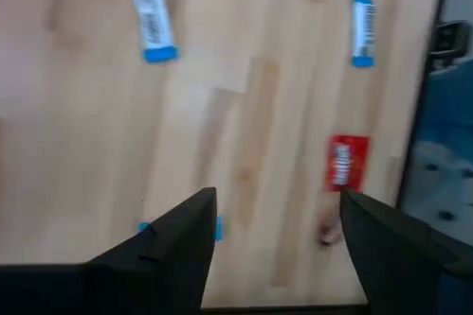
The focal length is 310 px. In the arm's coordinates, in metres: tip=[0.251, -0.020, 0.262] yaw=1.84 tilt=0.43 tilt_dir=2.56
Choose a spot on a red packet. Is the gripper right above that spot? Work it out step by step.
Red packet: at (347, 150)
Going straight down, the gripper lands at: (186, 148)
Error right in the picture ≈ 0.225 m
Error up in the picture ≈ -0.009 m
Picture right, in the arm's axes = (cos(yaw), sin(yaw)) = (cos(1.84), sin(1.84)) = (-0.266, 0.964)
Picture up, in the arm's axes = (-sin(yaw), cos(yaw)) = (-0.964, -0.266)
Move = error right * picture right + error up * picture up = 0.225 * (-0.266, 0.964) + (-0.009) * (-0.964, -0.266) = (-0.051, 0.219) m
Goal = tip + move = (0.251, -0.020) + (-0.051, 0.219) = (0.200, 0.199) m
Length of the move = sqrt((-0.051)^2 + 0.219^2) = 0.225 m
Lined up (within 0.02 m)? 0.225 >= 0.02, so no
